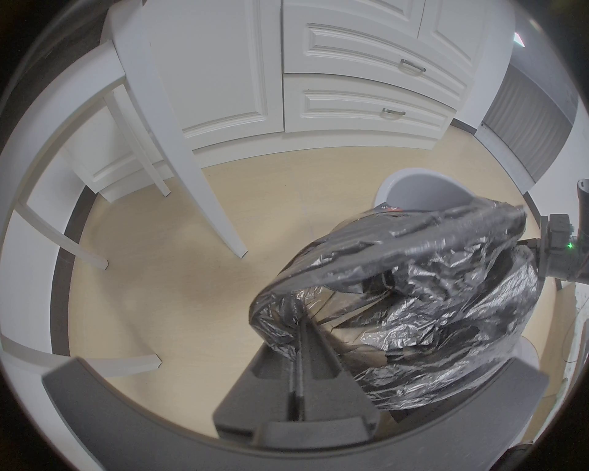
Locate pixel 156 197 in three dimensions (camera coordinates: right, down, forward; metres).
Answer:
(-0.479, -0.137, 0.439)

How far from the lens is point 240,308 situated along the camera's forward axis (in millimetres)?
299

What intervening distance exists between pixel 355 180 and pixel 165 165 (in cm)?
64.4

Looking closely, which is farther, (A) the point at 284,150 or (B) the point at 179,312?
(A) the point at 284,150

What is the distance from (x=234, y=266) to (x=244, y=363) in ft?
0.666

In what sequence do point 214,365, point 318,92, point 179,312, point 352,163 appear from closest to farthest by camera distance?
point 214,365 → point 179,312 → point 318,92 → point 352,163

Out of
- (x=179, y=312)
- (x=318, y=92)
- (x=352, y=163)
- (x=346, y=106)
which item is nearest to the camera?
(x=179, y=312)

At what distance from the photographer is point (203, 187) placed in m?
0.169

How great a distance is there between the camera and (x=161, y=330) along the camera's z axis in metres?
0.260

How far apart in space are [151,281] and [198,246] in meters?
0.160

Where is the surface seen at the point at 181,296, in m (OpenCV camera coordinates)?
(-0.256, 0.137, 0.301)

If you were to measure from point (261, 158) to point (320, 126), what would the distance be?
227mm

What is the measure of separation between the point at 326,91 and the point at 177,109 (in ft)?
1.364

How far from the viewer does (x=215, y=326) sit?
0.278 m

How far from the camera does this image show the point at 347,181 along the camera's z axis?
0.469 metres

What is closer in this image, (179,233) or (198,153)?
(179,233)

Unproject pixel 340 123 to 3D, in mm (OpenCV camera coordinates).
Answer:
(156, -379, 452)

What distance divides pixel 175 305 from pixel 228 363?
0.174m

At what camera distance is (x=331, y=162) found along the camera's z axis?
0.509m

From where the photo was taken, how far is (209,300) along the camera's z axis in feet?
0.993

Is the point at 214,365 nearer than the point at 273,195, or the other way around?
the point at 214,365

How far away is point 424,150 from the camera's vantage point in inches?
24.09

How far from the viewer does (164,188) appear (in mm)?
420
